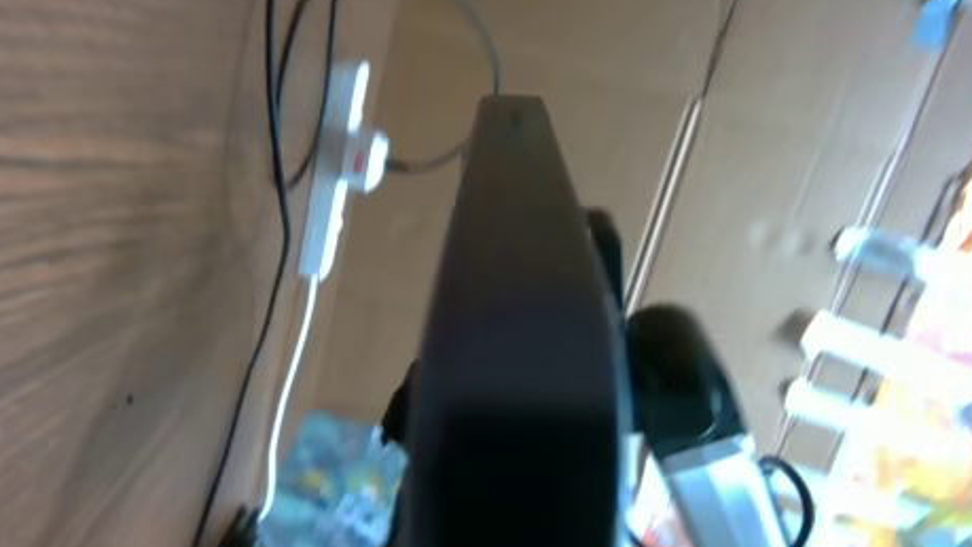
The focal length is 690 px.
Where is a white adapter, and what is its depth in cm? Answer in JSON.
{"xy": [354, 149], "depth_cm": 62.1}
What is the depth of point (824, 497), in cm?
115.5
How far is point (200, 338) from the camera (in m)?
0.41
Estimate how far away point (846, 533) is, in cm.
117.6
